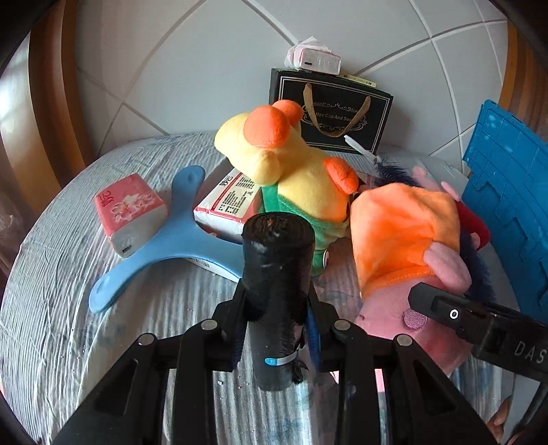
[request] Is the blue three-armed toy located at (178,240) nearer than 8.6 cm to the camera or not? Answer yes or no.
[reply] No.
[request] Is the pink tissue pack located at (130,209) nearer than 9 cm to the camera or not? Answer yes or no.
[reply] No.
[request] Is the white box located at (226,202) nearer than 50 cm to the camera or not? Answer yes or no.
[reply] Yes.
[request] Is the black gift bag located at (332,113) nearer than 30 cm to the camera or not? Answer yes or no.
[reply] No.
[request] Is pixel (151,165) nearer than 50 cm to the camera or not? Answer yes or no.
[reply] Yes.
